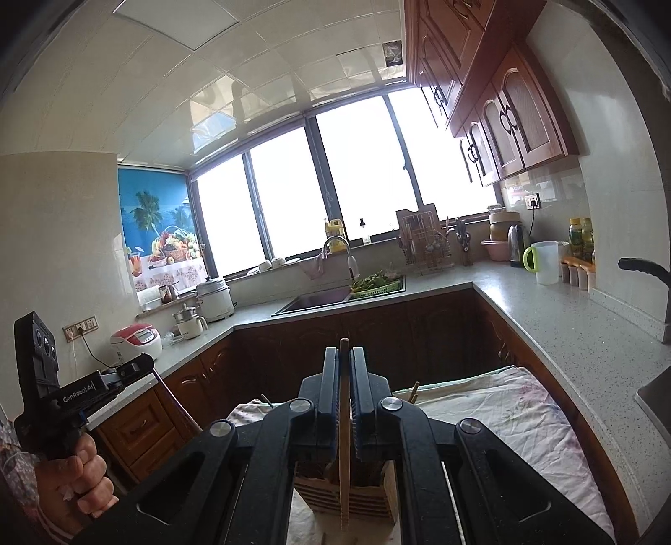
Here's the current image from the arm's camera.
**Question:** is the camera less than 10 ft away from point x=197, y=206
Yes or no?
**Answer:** Yes

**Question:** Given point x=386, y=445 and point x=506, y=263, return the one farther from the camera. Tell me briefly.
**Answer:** point x=506, y=263

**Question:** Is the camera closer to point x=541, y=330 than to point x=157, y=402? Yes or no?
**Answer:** Yes

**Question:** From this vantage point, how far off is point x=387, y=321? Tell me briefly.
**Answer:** Somewhere near 4 ft.

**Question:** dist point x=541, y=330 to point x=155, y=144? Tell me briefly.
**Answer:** Roughly 8 ft in a straight line.

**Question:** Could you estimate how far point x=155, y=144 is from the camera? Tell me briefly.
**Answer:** It's 5 ft away.

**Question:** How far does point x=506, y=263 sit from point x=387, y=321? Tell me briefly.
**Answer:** About 3 ft, straight-line.

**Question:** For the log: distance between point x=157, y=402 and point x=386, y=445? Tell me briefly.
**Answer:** Around 4 ft, point to point.

